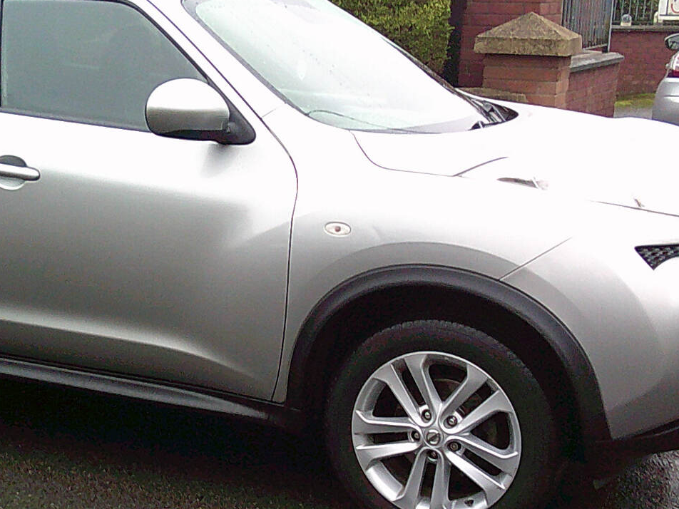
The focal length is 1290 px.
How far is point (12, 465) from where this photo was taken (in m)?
4.76

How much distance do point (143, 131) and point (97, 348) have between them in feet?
2.53

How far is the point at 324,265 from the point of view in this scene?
4089 millimetres

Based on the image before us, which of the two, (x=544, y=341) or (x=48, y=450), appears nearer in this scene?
(x=544, y=341)

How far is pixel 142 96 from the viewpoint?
176 inches

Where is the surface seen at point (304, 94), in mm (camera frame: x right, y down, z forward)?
(-125, -556, 4529)

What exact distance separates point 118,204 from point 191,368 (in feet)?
2.00

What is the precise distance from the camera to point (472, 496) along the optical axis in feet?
13.5

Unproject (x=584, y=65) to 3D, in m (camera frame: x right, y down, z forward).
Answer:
(2.26, -1.74, 12.28)

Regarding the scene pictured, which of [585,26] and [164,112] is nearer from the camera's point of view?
[164,112]

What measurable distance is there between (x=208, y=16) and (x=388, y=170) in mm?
949

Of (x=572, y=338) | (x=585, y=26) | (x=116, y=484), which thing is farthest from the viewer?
(x=585, y=26)

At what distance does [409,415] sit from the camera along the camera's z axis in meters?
4.08

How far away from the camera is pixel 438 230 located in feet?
13.0

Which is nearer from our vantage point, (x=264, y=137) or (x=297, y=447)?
(x=264, y=137)

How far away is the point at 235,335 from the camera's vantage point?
4.23 metres

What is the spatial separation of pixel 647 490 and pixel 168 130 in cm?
218

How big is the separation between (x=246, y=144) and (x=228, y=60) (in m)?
0.33

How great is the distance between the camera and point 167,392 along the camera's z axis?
442 centimetres

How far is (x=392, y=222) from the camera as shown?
4.03 metres

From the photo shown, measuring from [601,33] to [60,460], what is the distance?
12.3 metres

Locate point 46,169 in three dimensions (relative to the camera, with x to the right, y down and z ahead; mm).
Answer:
(-1018, -296, 4436)

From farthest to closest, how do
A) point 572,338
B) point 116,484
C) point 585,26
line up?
point 585,26
point 116,484
point 572,338
